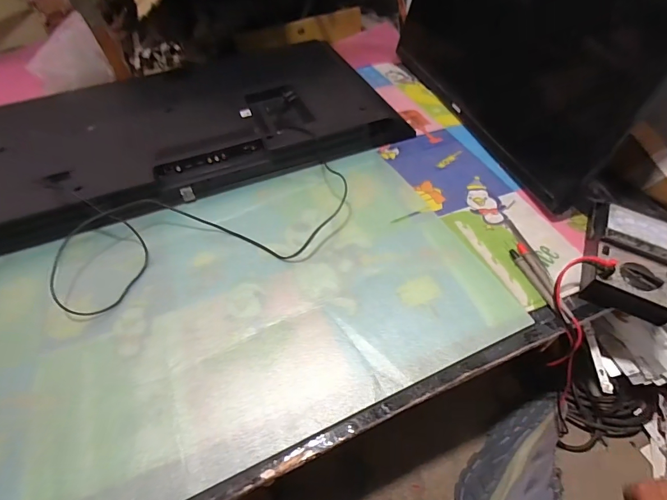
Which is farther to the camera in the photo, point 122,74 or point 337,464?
point 122,74

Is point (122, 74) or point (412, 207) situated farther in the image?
point (122, 74)

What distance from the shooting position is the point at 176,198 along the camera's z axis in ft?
2.285

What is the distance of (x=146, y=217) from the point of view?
25.88 inches

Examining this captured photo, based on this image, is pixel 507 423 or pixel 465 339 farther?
pixel 507 423

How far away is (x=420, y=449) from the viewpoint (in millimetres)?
781

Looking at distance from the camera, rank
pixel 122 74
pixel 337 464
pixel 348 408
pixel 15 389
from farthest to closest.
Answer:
pixel 122 74 → pixel 337 464 → pixel 15 389 → pixel 348 408

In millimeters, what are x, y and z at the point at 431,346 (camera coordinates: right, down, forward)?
(131, 130, 525)

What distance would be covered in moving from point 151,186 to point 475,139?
0.636m

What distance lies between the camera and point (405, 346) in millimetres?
527

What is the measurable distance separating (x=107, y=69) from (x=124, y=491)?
104.1 centimetres

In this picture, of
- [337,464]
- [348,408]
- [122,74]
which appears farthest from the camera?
[122,74]

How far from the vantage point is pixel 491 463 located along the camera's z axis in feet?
2.068

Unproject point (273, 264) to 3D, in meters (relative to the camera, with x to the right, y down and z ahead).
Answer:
(-0.097, 0.023, 0.619)

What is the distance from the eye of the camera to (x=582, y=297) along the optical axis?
0.568 m

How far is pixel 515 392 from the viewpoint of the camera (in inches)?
33.25

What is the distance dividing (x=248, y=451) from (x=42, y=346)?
0.364m

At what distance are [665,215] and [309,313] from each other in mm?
623

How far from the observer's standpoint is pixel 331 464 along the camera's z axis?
69.6 centimetres

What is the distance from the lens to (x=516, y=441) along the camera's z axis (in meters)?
0.637

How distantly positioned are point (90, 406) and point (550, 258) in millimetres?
692

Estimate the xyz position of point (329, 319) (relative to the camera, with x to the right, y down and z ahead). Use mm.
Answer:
(-7, 101, 559)

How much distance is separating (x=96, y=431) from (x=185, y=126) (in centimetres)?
57.2
